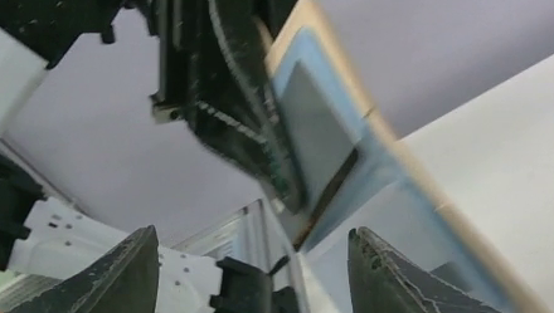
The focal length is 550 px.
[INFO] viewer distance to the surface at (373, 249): 4.8 inches
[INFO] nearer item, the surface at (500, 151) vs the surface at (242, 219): the surface at (500, 151)
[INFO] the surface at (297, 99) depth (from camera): 9.5 inches
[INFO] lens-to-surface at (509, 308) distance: 7.8 inches
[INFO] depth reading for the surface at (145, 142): 32.0 inches
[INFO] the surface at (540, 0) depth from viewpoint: 29.5 inches
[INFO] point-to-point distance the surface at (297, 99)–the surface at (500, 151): 20.1 inches
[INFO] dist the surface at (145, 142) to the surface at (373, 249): 28.6 inches
